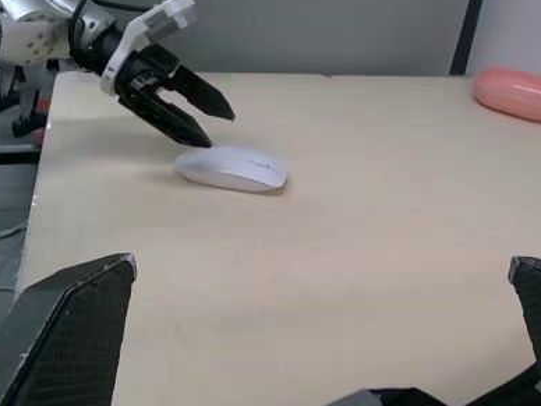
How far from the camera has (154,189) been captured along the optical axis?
1.675 feet

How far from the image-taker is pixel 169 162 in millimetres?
557

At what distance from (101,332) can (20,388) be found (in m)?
0.023

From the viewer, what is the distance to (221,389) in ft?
1.065

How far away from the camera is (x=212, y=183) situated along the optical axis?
20.85 inches

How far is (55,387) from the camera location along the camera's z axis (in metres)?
0.067

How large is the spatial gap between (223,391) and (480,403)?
5.77 inches

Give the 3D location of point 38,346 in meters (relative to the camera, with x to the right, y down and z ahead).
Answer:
(-0.028, 0.017, 0.065)

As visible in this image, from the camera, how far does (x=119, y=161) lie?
0.547 metres

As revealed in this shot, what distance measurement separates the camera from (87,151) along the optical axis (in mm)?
555

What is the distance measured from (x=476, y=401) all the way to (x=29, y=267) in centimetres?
31.6

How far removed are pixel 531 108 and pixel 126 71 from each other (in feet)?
1.881

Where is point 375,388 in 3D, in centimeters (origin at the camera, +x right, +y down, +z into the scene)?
(6.5, 11.6, 33.6)

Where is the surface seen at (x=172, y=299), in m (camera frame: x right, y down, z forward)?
(-0.071, 0.070, 0.392)

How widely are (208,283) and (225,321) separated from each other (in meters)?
0.042

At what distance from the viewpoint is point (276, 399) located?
324 mm

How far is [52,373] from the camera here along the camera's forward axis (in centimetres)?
6.6
